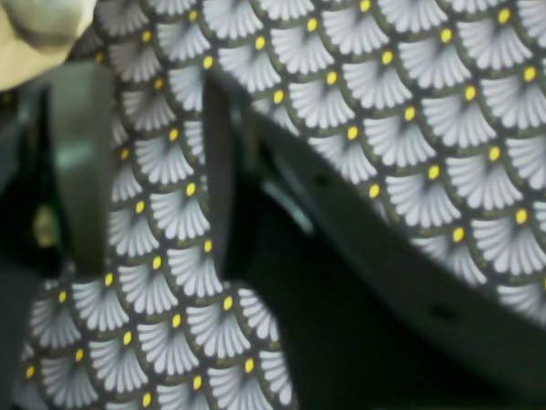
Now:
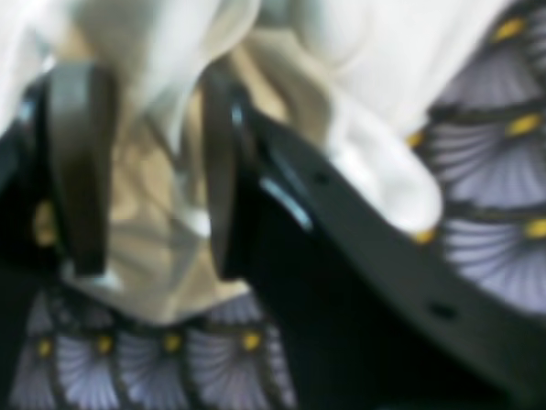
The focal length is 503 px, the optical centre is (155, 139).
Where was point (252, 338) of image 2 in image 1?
hidden
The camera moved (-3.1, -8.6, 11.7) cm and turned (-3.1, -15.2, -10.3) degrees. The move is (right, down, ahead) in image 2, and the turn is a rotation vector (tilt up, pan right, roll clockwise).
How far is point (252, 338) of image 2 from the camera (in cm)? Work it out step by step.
Same point in image 1: hidden, so can't triangulate
Estimated depth ≈ 16.2 cm
